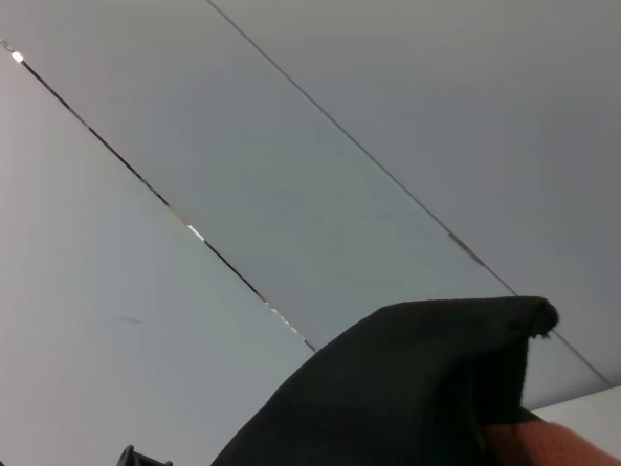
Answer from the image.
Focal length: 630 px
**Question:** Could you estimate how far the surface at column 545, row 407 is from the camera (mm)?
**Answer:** approx. 673 millimeters

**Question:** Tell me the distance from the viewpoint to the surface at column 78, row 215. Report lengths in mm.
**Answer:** approx. 886 millimeters

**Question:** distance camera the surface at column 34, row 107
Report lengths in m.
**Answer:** approx. 0.89 meters

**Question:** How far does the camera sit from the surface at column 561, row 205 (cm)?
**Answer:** approx. 56 centimeters

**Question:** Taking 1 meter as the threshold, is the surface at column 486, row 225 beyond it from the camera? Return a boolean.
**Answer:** false

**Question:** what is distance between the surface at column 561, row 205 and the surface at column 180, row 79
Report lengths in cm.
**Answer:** approx. 44 centimeters

